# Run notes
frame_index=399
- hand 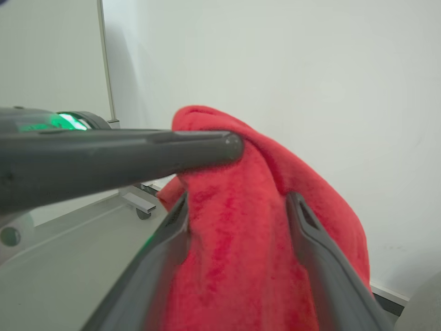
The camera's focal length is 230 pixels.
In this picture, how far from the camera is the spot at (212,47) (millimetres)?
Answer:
~695 millimetres
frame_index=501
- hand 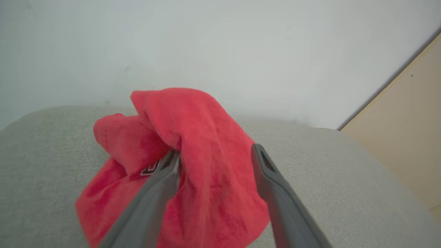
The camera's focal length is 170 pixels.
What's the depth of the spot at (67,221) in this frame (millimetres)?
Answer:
~129 millimetres
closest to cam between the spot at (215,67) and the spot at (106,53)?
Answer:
The spot at (106,53)
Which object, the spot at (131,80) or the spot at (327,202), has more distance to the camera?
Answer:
The spot at (131,80)
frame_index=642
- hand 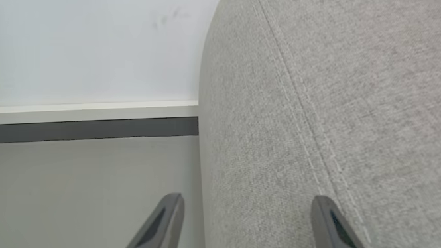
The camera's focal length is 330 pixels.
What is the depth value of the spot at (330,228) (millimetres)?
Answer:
~84 millimetres
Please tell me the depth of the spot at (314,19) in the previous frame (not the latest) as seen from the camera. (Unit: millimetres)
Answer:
~389 millimetres
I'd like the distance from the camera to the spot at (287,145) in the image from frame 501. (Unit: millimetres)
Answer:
~333 millimetres
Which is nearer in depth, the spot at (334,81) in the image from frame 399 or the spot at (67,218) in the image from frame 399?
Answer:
The spot at (334,81) in the image from frame 399
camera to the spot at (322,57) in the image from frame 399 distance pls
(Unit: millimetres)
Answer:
~508 millimetres
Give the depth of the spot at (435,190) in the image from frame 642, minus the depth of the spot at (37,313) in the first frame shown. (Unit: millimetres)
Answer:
-437 millimetres
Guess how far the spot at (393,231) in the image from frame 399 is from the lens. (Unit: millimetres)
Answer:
~495 millimetres
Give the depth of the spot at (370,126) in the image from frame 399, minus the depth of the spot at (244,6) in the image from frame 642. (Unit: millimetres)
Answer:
242 millimetres
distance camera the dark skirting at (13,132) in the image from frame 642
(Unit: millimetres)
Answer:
~567 millimetres
